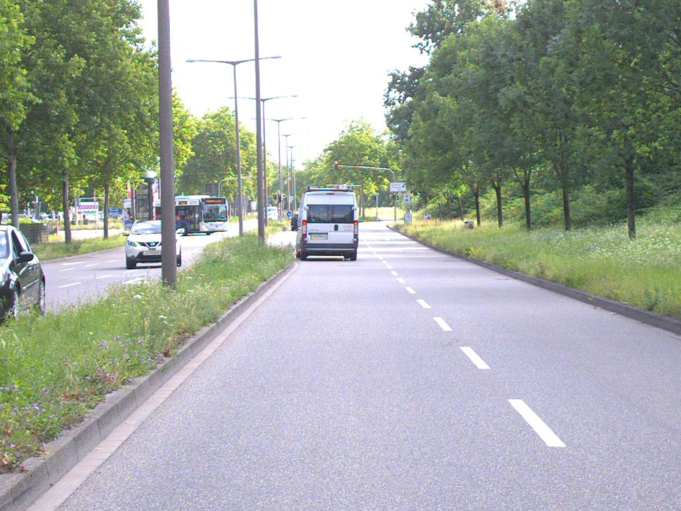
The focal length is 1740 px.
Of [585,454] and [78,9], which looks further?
[78,9]

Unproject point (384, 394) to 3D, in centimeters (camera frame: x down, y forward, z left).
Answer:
(120, 1509, -38)

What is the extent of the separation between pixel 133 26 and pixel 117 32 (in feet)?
5.43

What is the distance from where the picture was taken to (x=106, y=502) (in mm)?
9393

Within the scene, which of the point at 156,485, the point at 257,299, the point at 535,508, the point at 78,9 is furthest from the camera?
the point at 78,9

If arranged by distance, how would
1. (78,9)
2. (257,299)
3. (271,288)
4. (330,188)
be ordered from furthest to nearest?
1. (78,9)
2. (330,188)
3. (271,288)
4. (257,299)

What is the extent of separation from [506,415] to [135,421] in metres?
2.86

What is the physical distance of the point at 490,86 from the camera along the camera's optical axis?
68.6 m

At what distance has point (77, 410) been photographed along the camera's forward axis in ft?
37.6

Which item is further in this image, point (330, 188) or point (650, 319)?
point (330, 188)

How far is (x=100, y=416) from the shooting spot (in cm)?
1191

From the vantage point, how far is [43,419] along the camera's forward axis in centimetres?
1112

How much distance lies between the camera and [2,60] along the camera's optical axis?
53320 millimetres

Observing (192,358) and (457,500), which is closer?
(457,500)

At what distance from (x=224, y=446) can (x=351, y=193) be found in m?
51.0

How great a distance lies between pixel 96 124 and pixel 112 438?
224 ft

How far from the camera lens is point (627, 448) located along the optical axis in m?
11.6

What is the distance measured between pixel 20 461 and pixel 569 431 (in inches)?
190

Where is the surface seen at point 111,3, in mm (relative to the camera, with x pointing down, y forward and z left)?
(-10899, 75775, 9976)

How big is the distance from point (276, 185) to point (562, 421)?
48.8 metres

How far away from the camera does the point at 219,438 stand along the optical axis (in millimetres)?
12097

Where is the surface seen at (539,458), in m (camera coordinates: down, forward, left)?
(1.30, 11.20, -1.28)

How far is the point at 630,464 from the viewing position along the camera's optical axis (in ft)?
36.0
